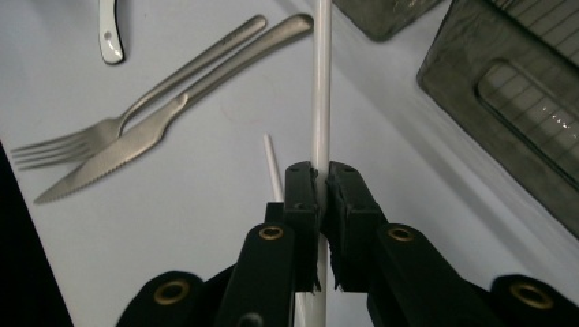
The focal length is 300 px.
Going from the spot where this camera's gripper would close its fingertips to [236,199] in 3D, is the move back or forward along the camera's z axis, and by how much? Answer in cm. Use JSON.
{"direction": "forward", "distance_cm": 7.3}

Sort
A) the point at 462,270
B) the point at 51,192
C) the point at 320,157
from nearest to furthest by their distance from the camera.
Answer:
the point at 320,157 < the point at 462,270 < the point at 51,192

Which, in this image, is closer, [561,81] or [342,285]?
[342,285]

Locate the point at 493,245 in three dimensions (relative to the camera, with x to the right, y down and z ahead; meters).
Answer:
(0.110, 0.044, 0.158)

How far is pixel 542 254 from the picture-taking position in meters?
0.154

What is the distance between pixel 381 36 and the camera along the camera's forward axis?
19.9 centimetres

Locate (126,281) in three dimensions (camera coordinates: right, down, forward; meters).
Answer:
(-0.099, 0.072, 0.180)

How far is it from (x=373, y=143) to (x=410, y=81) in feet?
0.166

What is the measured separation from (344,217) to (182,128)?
162mm

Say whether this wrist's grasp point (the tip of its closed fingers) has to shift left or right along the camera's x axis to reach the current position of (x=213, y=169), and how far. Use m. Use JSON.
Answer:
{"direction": "left", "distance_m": 0.058}

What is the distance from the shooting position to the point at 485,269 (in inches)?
6.13

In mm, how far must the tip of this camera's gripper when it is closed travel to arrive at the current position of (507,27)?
99

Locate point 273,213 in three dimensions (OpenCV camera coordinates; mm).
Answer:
(-4, 14, 86)

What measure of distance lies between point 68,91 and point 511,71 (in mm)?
286

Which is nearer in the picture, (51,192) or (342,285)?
(342,285)

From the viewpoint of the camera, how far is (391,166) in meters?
0.179

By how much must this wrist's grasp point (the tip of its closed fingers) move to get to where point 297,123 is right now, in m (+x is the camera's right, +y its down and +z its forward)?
(-0.004, -0.033, 0.083)

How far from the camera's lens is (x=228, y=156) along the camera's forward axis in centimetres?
19.5

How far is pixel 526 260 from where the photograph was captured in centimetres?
15.4

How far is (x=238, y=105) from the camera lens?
0.205 metres

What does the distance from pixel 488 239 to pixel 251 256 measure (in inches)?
6.04

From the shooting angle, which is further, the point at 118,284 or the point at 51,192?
the point at 51,192

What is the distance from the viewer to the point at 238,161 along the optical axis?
0.193 meters

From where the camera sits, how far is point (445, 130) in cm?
18.1

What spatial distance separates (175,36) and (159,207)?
5.29 inches

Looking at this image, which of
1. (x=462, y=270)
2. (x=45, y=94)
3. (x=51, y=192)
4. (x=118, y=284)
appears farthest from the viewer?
(x=45, y=94)

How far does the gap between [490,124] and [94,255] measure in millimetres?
245
